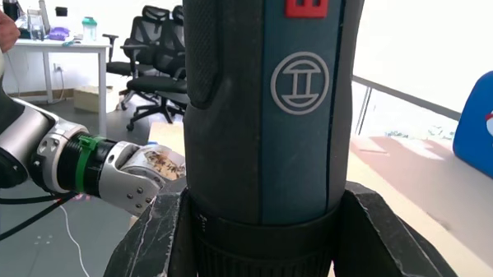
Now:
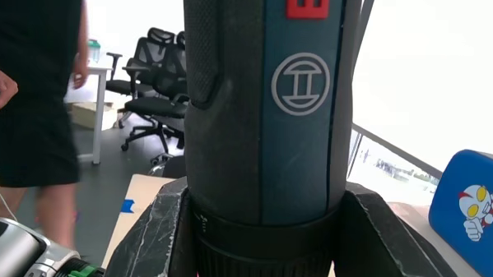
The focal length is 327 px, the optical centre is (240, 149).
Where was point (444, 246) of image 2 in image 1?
[472, 170]
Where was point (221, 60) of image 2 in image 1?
on the gripper
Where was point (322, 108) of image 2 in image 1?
on the gripper
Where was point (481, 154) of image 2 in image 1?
out of view
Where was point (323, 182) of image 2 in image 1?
on the gripper
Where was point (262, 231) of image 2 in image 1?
on the gripper
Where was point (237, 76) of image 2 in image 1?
on the gripper
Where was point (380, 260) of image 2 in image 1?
on the gripper
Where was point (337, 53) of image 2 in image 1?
on the gripper
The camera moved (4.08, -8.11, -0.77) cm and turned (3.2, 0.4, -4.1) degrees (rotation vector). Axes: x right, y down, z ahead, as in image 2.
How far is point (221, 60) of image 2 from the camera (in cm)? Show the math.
Same point in image 1: it moves with the camera, so can't triangulate
Estimated depth ~ 6.1 cm
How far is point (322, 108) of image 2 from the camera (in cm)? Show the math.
Same point in image 1: it moves with the camera, so can't triangulate
Estimated depth ~ 6.3 cm
